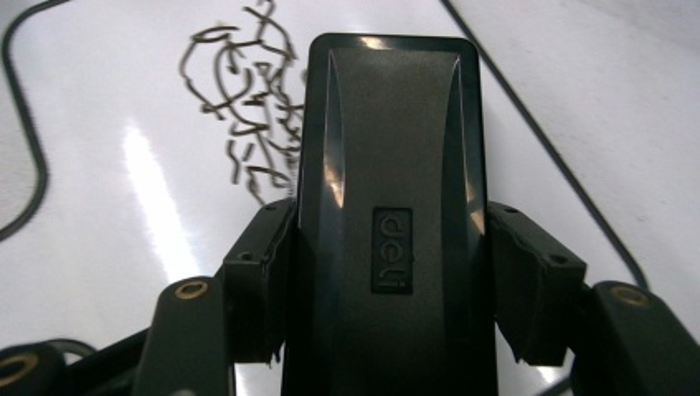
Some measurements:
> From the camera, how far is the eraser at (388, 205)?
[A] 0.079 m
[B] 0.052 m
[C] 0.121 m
A
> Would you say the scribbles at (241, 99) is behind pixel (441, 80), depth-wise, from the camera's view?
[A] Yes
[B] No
A
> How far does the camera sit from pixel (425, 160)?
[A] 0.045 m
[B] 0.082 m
B
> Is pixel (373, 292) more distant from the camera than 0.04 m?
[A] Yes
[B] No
A
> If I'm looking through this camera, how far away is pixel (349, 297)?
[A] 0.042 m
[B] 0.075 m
B
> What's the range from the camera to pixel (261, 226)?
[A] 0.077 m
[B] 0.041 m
A
